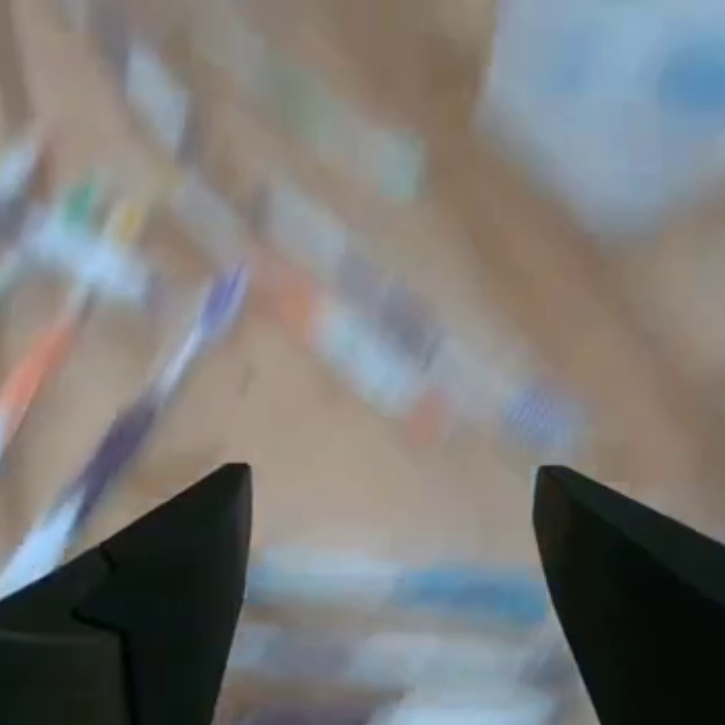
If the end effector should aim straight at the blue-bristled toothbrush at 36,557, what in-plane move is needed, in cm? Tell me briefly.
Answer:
Jog 10.8 centimetres left and 7.8 centimetres down.
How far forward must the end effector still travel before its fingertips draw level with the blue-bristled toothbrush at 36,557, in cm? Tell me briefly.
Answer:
About 9.1 centimetres along the axis.
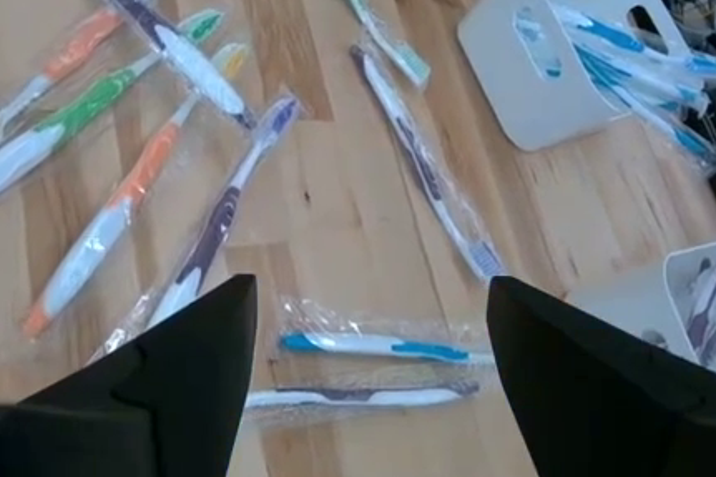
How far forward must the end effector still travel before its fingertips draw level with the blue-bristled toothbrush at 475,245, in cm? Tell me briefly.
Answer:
About 23.7 centimetres along the axis.
